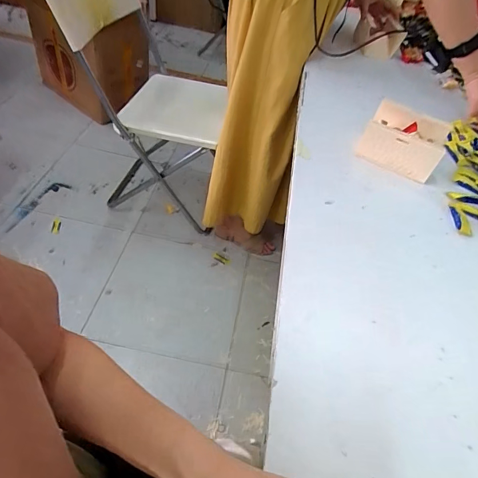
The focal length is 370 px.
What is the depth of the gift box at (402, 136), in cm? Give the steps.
Endpoints: (366, 125), (442, 157)
True size ~ 14.4 cm
Apparent size = sqrt((442 - 366)**2 + (157 - 125)**2) = 82 px
Distance = focal length * true size / apparent size = 370 * 14.4 / 82 = 65.0 cm
